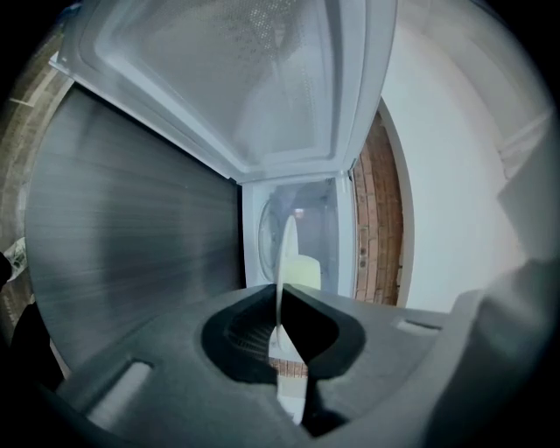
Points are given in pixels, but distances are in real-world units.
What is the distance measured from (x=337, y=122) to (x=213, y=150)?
6.85 inches

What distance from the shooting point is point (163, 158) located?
0.136 meters

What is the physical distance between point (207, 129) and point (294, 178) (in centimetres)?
17.7

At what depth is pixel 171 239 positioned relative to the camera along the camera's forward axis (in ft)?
0.511

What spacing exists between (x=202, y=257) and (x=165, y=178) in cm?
14.1

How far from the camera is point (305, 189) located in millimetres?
438

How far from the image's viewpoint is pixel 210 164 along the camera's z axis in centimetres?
20.8

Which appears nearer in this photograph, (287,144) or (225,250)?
(287,144)

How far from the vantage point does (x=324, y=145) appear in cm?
17.3

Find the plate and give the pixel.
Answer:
(286, 254)

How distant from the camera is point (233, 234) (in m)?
0.296

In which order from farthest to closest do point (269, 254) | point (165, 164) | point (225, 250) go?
point (269, 254) > point (225, 250) > point (165, 164)

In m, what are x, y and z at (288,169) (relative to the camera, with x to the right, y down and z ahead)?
(0.015, -0.100, 0.236)

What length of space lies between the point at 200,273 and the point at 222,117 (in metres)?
0.236

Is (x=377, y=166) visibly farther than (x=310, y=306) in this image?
Yes

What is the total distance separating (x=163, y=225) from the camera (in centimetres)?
14.3

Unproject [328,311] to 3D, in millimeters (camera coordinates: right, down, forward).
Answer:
(27, 50, 64)

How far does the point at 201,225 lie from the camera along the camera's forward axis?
21.1cm
